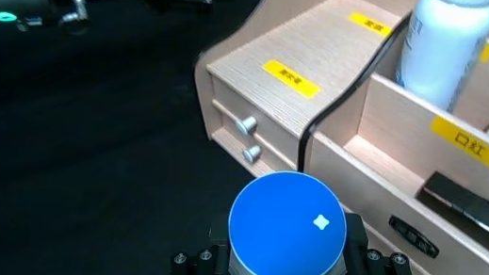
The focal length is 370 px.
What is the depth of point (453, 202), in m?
0.224
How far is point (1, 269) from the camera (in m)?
0.261
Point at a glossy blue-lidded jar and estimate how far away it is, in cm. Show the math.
Location: (287, 230)
Edges: (229, 239), (346, 236)
Size in pixels = √((346 - 229)² + (239 - 236)²) = 117 px
True size ≈ 4.6 cm
Distance = focal length · true size / size in pixels = 370 · 4.6 / 117 = 14.5 cm
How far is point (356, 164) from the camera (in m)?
0.216
